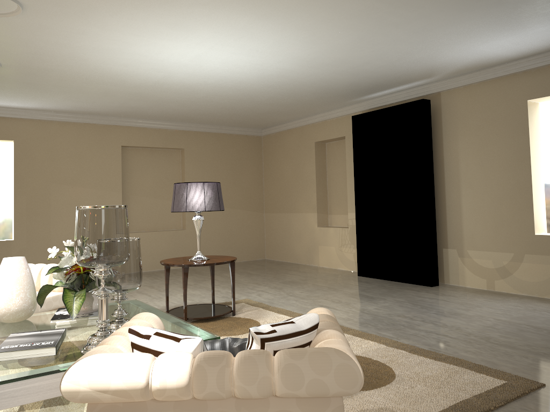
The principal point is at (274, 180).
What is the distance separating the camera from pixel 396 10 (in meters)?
3.47

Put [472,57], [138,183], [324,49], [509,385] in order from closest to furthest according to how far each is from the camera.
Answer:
[509,385]
[324,49]
[472,57]
[138,183]

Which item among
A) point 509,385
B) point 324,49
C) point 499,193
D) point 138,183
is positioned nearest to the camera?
point 509,385

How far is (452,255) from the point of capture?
5.43 meters

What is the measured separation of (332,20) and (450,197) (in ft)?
9.20

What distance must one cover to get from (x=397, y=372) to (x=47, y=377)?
1795 mm

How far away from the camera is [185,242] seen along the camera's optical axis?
7740 mm

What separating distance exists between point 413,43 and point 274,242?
16.2ft

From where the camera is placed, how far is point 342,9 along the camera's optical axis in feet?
11.2

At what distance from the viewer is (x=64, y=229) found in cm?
671

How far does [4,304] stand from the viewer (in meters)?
2.79

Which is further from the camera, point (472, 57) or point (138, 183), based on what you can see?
point (138, 183)

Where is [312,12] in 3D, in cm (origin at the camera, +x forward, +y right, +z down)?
(346, 27, -123)

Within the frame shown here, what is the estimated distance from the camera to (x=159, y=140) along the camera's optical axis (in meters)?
7.59

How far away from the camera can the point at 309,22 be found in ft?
12.0

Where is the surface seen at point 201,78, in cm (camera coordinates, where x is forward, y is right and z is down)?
(514, -80, -111)

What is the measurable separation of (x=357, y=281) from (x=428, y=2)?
3528 mm

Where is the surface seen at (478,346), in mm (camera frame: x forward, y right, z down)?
(3149, 1350, 1099)

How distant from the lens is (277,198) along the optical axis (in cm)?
830

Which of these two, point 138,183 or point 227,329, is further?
point 138,183

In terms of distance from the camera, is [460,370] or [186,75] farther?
[186,75]

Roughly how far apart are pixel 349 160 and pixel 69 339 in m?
4.24

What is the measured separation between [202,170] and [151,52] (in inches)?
152
